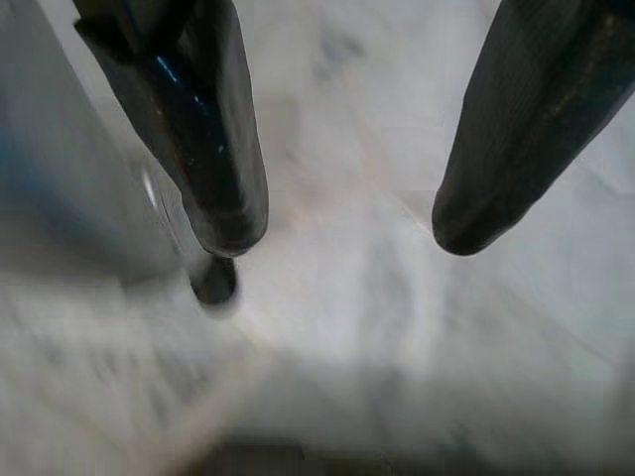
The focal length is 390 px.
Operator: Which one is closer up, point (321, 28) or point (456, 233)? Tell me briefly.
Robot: Point (456, 233), it seems.
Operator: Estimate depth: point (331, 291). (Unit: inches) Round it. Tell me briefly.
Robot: 25 in.
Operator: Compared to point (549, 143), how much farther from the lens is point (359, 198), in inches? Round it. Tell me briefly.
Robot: 23 in behind.
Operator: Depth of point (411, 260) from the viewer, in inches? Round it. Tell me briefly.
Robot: Depth: 26 in.
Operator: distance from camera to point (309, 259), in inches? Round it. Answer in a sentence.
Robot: It's roughly 25 in from the lens.
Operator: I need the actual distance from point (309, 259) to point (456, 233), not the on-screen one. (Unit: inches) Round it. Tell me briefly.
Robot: roughly 21 in
